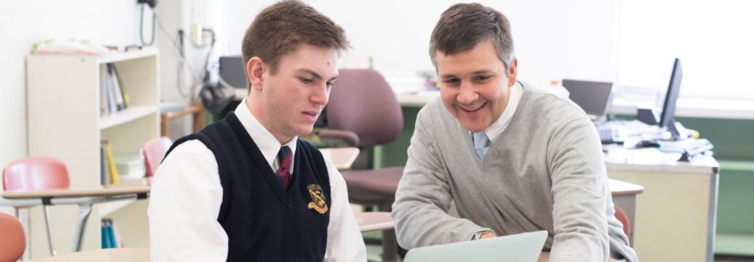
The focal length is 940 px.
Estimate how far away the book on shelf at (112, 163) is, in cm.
424.2
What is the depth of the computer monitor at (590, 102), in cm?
450.4
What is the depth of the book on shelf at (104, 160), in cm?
416.8
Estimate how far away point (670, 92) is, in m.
4.219
